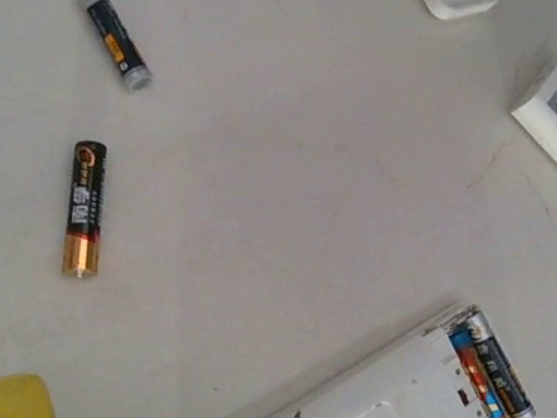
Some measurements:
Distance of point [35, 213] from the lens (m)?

Around 0.185 m

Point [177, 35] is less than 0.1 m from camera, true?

Nope

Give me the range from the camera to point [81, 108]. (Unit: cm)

Around 20.0 cm

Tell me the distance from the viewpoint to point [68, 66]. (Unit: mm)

Around 203 mm

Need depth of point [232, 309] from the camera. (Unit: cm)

Around 19.8 cm

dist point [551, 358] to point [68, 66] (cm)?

Around 21.8 cm

